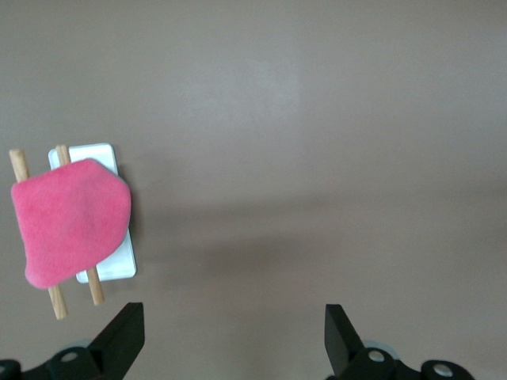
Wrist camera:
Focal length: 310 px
1. For the next grasp on the towel @ [71, 222], shift left or shift right?
left
2. From the tips of the fingers, how far forward along the approach axis is the towel @ [71, 222] (millimeters)?
266 mm
